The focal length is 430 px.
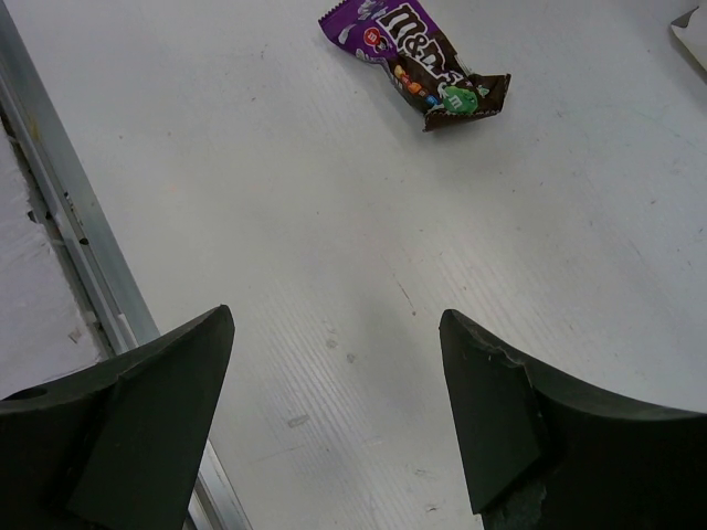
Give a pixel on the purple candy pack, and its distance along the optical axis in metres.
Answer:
(420, 61), 0.254 metres

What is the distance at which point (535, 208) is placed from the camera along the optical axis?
0.266 meters

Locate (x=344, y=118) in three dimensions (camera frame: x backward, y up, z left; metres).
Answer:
(-0.290, 0.103, 0.007)

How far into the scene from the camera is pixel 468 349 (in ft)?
0.377

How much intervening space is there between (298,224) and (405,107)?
10.5 cm

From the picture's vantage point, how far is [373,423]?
10.37 inches

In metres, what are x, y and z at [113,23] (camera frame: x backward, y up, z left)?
(-0.325, 0.188, 0.183)

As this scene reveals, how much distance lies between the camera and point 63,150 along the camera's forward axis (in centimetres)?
32.0

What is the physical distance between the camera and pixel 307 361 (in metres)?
0.274

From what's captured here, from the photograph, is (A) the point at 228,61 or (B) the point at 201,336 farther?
(A) the point at 228,61

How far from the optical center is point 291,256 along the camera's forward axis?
0.930 ft

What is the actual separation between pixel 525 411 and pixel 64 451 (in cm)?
7.5

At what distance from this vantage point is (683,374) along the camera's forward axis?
9.60 inches

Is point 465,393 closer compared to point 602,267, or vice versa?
point 465,393

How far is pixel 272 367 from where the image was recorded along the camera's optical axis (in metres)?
0.276

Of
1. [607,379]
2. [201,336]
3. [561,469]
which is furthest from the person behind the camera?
[607,379]

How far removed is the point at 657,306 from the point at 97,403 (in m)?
0.284

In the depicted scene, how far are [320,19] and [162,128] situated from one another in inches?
5.28
